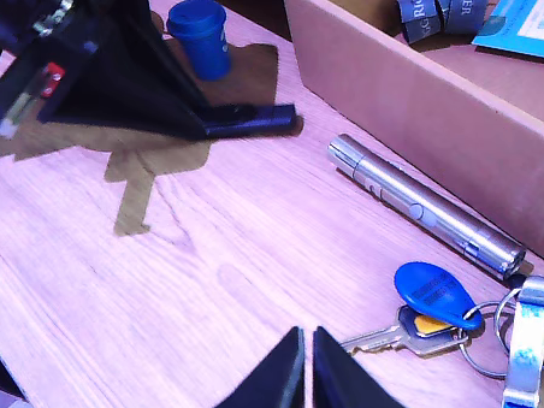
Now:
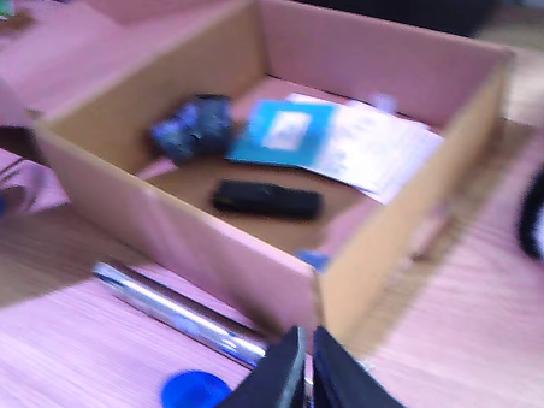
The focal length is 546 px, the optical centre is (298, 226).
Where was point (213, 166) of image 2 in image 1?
[456, 50]
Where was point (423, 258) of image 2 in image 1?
out of view
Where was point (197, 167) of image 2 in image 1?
[436, 50]
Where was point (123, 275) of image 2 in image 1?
[358, 153]
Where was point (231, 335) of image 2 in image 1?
[476, 234]
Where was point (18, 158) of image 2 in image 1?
[244, 20]
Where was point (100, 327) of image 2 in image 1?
[325, 202]
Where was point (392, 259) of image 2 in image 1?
out of view
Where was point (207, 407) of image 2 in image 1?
[444, 303]
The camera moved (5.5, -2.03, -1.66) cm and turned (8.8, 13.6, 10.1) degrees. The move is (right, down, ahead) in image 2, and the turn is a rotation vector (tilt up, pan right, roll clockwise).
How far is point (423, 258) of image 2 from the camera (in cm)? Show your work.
In image 1: out of view, so can't triangulate
Depth ≈ 30.7 cm
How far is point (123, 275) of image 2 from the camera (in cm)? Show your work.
In image 1: (358, 153)
Lens distortion: small
Without the rotation = (358, 153) rotated by (-8.8, -13.6, -10.1) degrees = (222, 239)
Disparity in x = 222 - 123 = 99 px
Pixels from centre = 222 - 298 = -76 px
Depth = (focal length × move right - pixels from centre × move ahead) / disparity = (546 × 5.5 - (-76) × (-1.66)) / 99 = (3003 - 126.16) / 99 = 2876.84 / 99 = 29.1 cm
